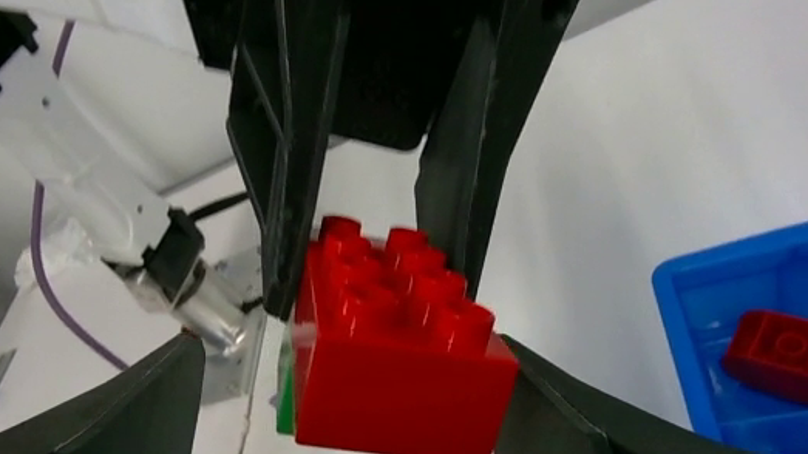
fingertip-nearest of the red studded plastic brick at pixel x=405, y=372, the bright-blue compartmented plastic tray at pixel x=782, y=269:
the red studded plastic brick
